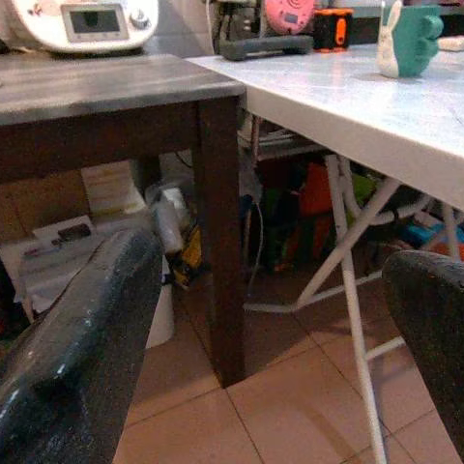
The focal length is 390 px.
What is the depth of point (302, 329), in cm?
111.0
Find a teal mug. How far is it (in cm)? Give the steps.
Location: (409, 33)
Endpoints: (379, 36), (437, 44)
Apparent span = sqrt((437 - 379)^2 + (44 - 36)^2) = 59 px
Real span: about 8.1 cm
Distance = focal length * real span / apparent span = 390 * 8.1 / 59 = 53.5 cm
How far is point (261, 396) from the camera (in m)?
0.932
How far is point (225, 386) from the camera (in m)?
0.955
